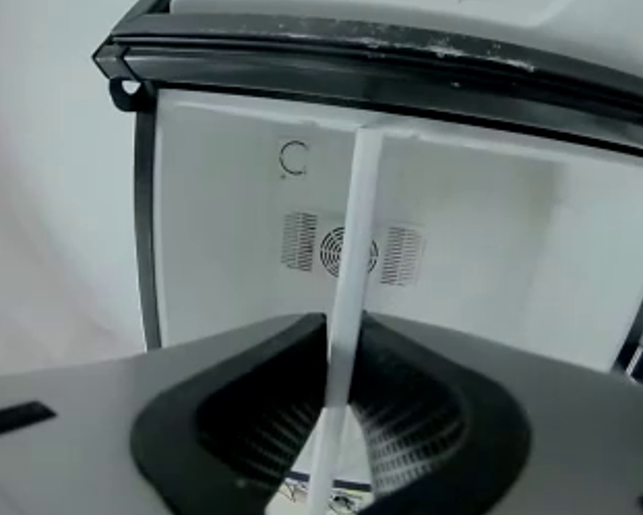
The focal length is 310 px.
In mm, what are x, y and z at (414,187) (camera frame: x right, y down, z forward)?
(122, -88, 391)

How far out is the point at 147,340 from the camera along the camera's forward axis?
0.967 feet

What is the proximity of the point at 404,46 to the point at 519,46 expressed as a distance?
6.4 centimetres

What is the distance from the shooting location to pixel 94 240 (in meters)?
1.386

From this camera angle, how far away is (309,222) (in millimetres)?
433

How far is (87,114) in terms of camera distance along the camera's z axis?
797mm

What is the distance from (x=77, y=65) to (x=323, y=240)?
2.978 feet

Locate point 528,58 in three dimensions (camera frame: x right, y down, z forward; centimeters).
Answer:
(10.5, -9.2, 11.6)

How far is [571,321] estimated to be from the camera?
29.1 cm

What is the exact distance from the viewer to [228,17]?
5.24 inches

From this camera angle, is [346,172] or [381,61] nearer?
[381,61]

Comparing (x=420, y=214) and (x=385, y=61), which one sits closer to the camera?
(x=385, y=61)

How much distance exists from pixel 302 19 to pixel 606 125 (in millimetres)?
182

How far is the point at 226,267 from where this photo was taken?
1.222ft

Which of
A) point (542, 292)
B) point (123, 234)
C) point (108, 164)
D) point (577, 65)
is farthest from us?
point (123, 234)

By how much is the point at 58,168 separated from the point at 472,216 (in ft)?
4.792

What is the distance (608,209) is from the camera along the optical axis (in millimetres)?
232

